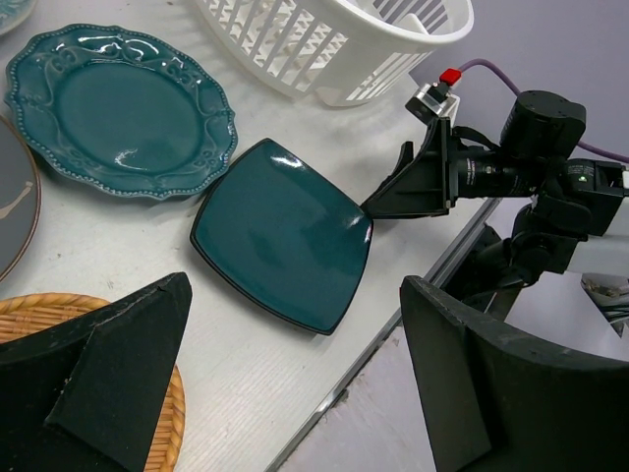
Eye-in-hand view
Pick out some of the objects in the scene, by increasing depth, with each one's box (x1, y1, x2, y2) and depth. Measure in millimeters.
1. woven wicker basket: [0, 293, 185, 472], 264 mm
2. teal scalloped plate: [5, 25, 238, 200], 380 mm
3. white plastic laundry basket: [196, 0, 474, 106], 425 mm

